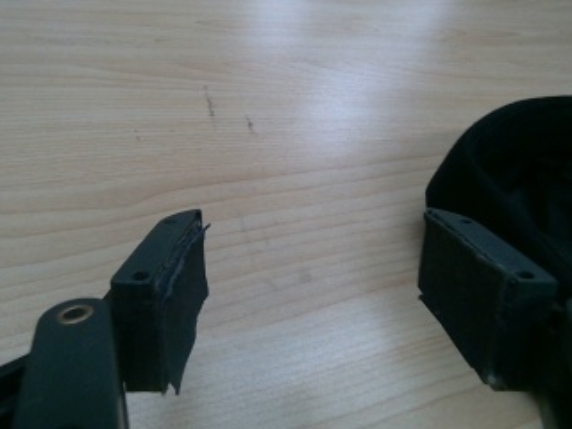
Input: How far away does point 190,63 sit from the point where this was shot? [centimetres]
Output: 25.3 centimetres.
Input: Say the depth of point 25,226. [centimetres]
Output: 15.7 centimetres.
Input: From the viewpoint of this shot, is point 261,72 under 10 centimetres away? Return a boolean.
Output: False
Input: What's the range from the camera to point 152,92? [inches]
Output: 8.9 inches.
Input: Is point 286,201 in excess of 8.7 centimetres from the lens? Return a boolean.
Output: True
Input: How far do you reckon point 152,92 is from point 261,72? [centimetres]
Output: 7.6 centimetres.
